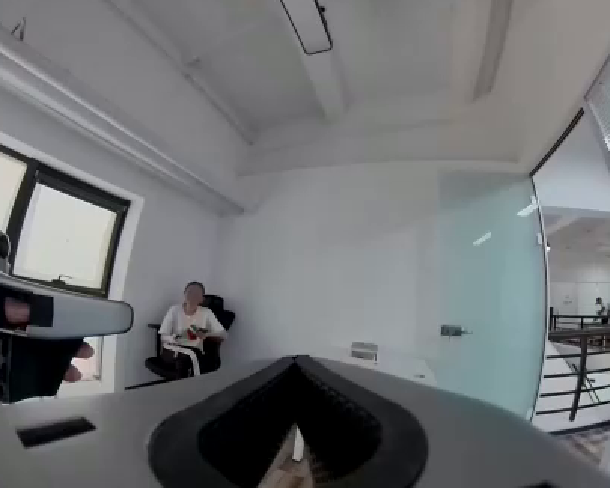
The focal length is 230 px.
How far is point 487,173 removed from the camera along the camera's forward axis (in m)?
1.720

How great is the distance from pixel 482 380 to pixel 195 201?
10.454ft

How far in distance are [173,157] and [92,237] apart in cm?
104.8

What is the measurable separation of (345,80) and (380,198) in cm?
144.6

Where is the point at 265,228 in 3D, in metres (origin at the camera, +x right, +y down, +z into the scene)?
(-0.419, -0.171, 2.408)

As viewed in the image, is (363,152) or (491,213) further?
(363,152)

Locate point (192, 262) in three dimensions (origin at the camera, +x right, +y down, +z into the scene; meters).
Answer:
(-1.207, 0.201, 2.265)

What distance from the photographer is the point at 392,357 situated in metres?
1.600

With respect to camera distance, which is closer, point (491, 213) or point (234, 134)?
point (491, 213)

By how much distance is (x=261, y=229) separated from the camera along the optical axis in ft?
7.959

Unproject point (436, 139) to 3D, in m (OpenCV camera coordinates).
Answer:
(1.398, -1.112, 2.128)

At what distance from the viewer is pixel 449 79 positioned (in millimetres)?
1976

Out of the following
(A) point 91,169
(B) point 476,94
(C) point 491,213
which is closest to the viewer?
(A) point 91,169

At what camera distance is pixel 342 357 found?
1566mm

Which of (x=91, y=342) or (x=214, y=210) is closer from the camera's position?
(x=91, y=342)

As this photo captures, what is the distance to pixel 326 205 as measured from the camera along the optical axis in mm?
2229

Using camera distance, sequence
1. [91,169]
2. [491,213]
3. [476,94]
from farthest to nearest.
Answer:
[476,94], [491,213], [91,169]

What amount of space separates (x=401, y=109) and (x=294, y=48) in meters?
1.359

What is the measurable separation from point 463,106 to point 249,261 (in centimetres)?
300.8

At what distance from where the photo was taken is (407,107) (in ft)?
7.585

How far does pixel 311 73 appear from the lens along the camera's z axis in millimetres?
1973

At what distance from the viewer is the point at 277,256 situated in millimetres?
2278

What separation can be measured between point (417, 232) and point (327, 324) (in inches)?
44.39
